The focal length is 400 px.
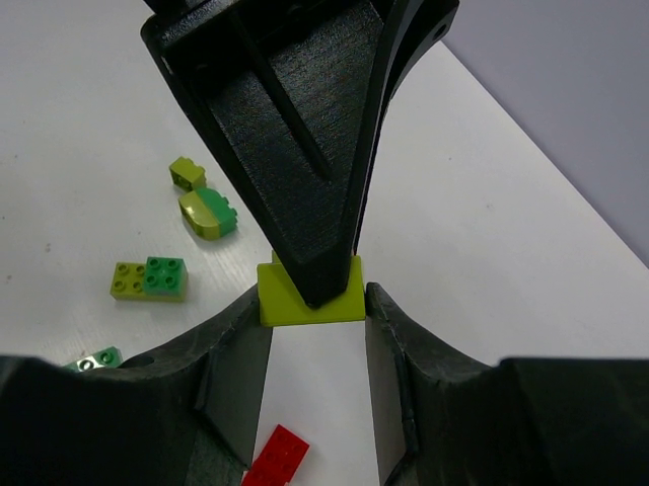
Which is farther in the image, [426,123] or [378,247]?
[426,123]

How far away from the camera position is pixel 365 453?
0.36 meters

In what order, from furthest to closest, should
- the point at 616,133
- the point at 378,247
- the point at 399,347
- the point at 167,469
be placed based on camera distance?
the point at 616,133 → the point at 378,247 → the point at 399,347 → the point at 167,469

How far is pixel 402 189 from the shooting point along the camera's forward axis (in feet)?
1.62

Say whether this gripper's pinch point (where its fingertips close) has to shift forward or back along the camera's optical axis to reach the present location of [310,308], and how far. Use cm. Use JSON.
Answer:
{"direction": "back", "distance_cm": 2.7}

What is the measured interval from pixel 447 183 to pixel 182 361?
0.48 metres

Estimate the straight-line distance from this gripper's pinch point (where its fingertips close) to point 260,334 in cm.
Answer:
3.4

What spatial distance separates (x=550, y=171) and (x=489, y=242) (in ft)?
0.55

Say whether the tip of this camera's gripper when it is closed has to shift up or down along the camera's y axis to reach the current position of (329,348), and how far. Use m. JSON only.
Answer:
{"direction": "down", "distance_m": 0.088}

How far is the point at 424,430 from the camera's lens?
0.179 ft

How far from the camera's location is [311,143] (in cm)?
10.6

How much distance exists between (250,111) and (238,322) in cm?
5.6

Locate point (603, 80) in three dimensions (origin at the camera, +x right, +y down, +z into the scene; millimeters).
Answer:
(328, -195, 477)

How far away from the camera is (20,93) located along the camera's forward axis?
45.5 cm

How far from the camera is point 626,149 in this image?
48.8 cm

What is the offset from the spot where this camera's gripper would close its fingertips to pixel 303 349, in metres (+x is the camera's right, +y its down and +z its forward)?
(-0.023, 0.088, 0.240)

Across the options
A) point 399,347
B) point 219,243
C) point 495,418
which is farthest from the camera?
point 219,243

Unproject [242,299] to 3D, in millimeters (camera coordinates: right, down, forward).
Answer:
(-28, 18, 123)

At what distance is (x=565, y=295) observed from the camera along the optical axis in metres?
0.47

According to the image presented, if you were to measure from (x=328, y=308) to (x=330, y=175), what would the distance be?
4.1 cm

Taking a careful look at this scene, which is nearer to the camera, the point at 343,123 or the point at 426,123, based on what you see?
the point at 343,123

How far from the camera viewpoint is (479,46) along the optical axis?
23.39 inches

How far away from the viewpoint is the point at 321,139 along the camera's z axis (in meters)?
0.11

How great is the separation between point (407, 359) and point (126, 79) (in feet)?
1.78

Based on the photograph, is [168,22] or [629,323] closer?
[168,22]

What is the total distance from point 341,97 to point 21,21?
606 millimetres

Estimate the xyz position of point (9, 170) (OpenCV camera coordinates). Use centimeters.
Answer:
(-33.9, -7.4, 41.3)
